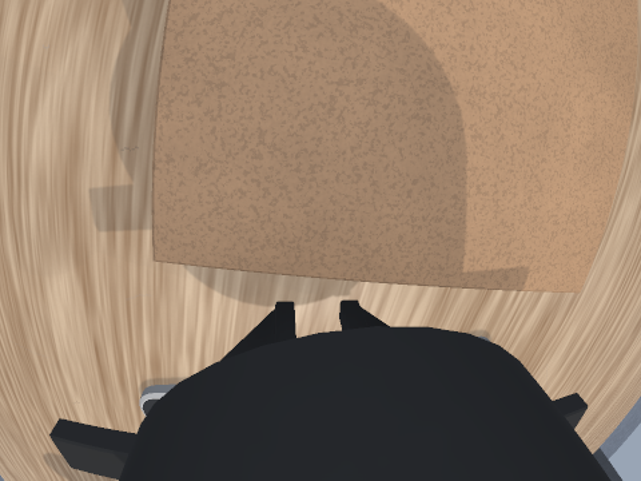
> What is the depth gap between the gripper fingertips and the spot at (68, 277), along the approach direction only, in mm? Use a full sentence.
The approach-axis offset between the TCP and the spot at (68, 277) is 5 mm.
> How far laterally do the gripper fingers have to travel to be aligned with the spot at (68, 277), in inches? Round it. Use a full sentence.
I need to move sideways to line up with the spot at (68, 277), and the move is 4 in to the left.
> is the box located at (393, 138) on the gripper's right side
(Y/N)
Y
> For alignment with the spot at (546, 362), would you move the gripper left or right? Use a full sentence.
Horizontally, the spot at (546, 362) is offset from the gripper to the right.
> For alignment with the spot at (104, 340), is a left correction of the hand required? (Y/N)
Y
